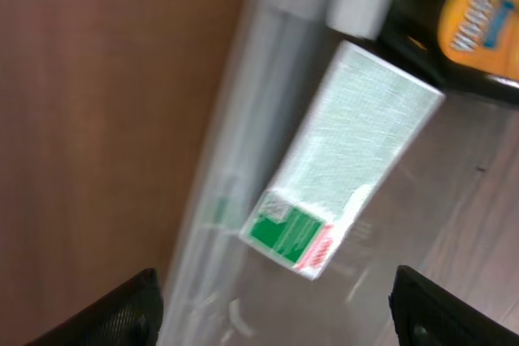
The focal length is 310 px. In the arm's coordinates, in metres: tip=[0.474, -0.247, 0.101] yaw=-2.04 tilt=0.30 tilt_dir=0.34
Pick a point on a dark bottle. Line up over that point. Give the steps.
Dark bottle: at (495, 49)
Spot straight below the gripper: (309, 204)
Offset right in the image ~ 0.075 m
Offset up in the image ~ 0.075 m
Image right, in the arm's axes = (cos(yaw), sin(yaw)) = (cos(-2.04), sin(-2.04)) = (-0.452, -0.892)
Image up, in the arm's axes = (-sin(yaw), cos(yaw)) = (0.892, -0.452)
Move = offset right * image right + offset up * image up = 0.075 * (-0.452, -0.892) + 0.075 * (0.892, -0.452) = (0.033, -0.101) m
New position = tip + move = (0.474, -0.247) + (0.033, -0.101) = (0.507, -0.348) m
Distance to move = sqrt(0.033**2 + (-0.101)**2) = 0.106 m
Lined up to begin with (within 0.02 m)? 0.106 >= 0.02, so no
